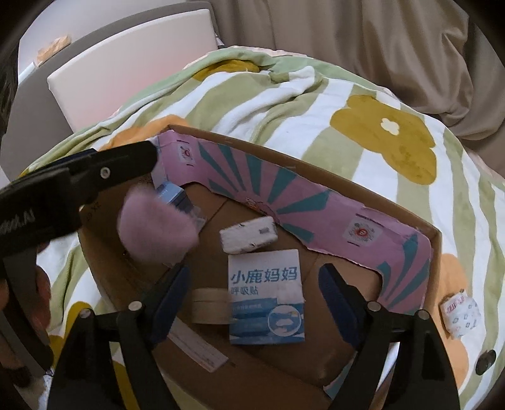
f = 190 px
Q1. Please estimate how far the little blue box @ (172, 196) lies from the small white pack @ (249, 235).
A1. 0.097 m

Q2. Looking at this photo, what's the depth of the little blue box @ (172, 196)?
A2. 0.195 m

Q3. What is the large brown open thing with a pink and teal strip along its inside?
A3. It is an open cardboard box.

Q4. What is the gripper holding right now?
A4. Nothing, its jaws are open.

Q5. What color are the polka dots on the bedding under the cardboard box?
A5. It has stripes and flowers, not polka dots.

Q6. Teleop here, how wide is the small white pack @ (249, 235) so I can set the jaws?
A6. 0.026 m

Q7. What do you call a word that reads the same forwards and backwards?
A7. A palindrome

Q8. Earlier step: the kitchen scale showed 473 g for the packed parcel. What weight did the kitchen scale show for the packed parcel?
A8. The scale showed 473 g for the packed parcel.

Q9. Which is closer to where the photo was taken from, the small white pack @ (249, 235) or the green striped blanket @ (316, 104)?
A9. the small white pack

